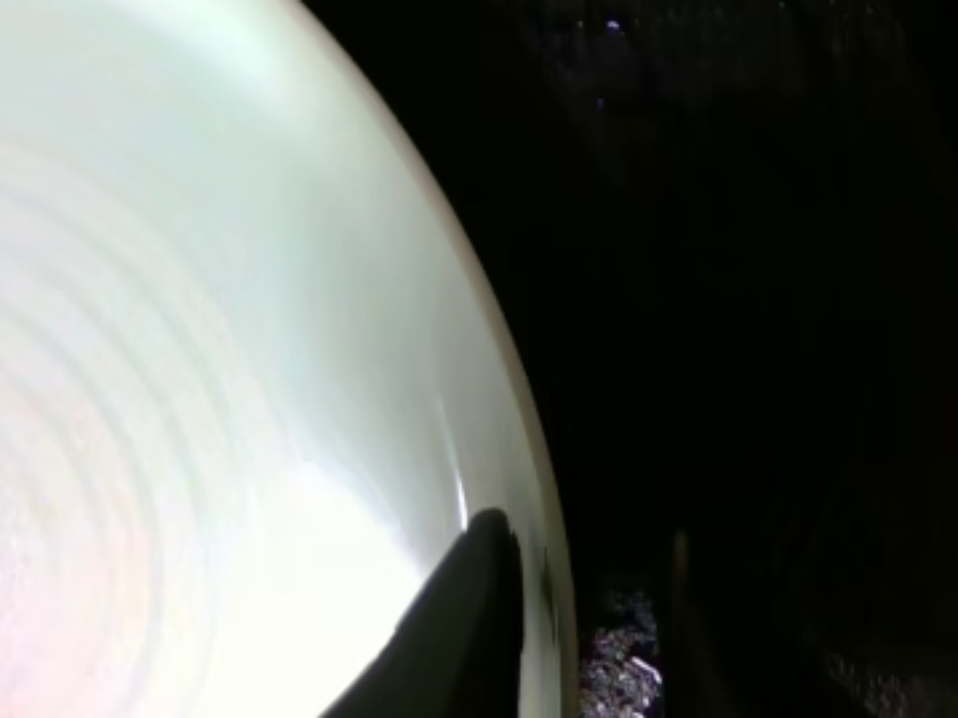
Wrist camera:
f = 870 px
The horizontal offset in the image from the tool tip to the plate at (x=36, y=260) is 6.8 centimetres to the left.
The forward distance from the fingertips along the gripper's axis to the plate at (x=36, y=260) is 2.8 centimetres.
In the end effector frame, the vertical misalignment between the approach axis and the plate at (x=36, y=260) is 2.5 centimetres up.
